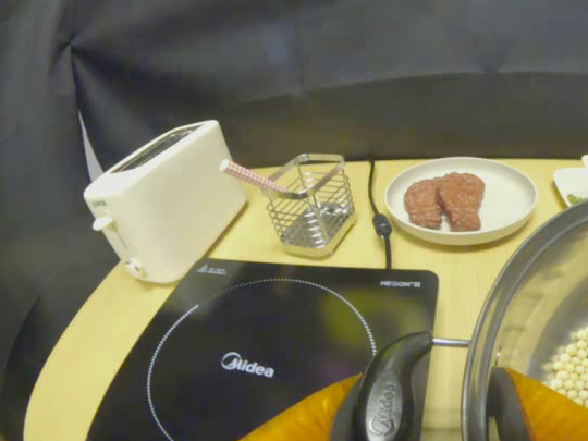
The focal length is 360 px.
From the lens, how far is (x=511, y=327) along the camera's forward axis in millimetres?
143

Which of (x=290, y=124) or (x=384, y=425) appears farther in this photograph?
(x=290, y=124)

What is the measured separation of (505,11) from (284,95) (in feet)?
1.403

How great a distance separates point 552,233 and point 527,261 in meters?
0.028

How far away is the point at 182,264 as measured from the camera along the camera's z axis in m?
0.492

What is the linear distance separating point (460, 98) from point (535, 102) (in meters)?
0.135

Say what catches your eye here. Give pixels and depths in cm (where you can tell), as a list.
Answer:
- white toaster (164, 198): 45.9 cm
- induction cooktop (262, 357): 27.0 cm
- wire basket (316, 203)

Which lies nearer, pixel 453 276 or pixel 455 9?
pixel 453 276

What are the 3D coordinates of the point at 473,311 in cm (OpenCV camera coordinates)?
(17.1, 10.6, 30.0)

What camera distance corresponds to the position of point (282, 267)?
14.45 inches

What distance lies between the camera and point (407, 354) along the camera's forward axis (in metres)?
0.135

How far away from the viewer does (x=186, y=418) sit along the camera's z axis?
0.231 meters

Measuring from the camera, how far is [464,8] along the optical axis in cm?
40.8

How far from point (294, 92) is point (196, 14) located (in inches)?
11.68

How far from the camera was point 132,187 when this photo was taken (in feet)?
1.353

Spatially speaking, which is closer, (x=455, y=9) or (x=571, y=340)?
(x=571, y=340)

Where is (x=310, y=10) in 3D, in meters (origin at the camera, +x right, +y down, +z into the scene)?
(-0.009, -0.407, 0.509)

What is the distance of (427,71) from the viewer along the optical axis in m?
0.504
